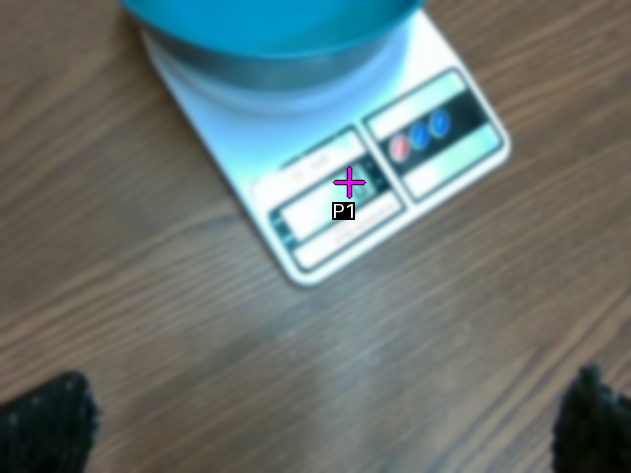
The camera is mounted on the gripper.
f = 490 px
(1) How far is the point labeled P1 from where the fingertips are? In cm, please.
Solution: 18.1 centimeters.
